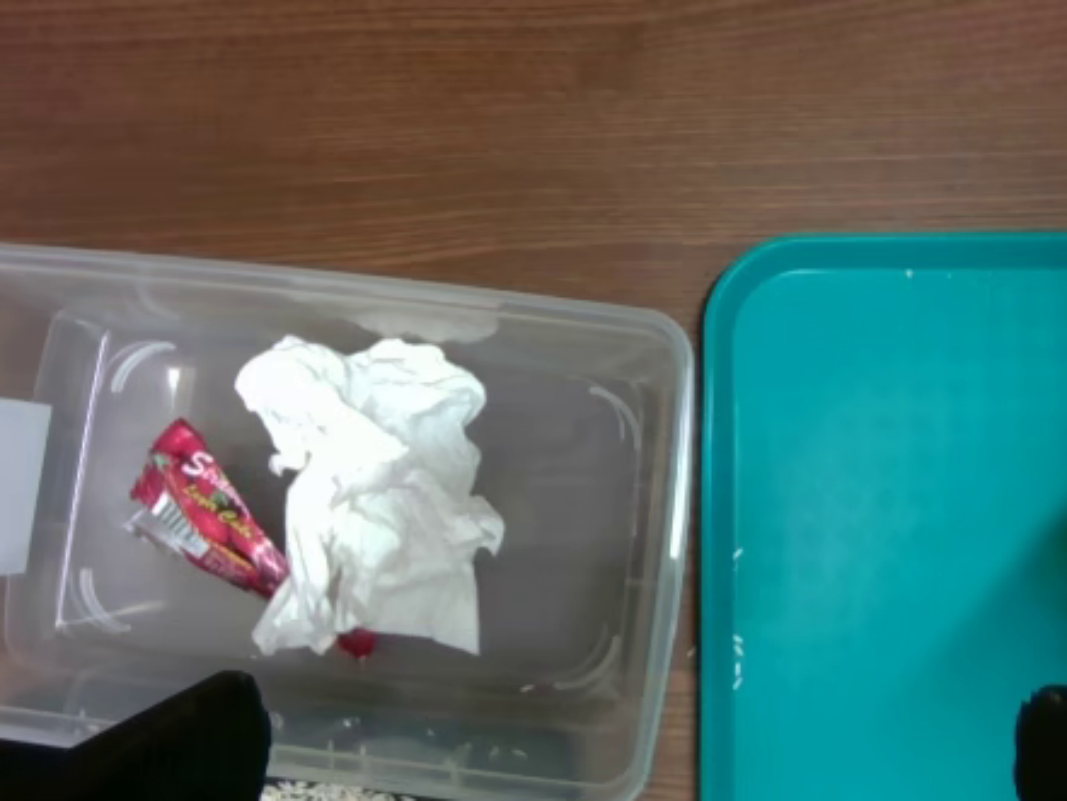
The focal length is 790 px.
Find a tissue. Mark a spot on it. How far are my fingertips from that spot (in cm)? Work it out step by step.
Where the fingertips would meet: at (638, 716), depth: about 9.5 cm
Tissue: at (366, 412), depth: about 35.0 cm
Ahead = object depth - fingertip depth = 35.0 - 9.5 = 25.5 cm
Right of the fingertips: about -12.4 cm
Down from the fingertips: about -4.5 cm
Straight-line distance = sqrt(ahead^2 + right^2 + down^2) = sqrt(25.5^2 + (-12.4)^2 + (-4.5)^2) = 28.7 cm
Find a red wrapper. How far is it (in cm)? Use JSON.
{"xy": [194, 521], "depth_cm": 35.2}
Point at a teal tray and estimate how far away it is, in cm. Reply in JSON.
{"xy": [990, 400], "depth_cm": 38.5}
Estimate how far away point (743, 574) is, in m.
0.382
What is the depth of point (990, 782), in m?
0.368
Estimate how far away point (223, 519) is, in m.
0.351
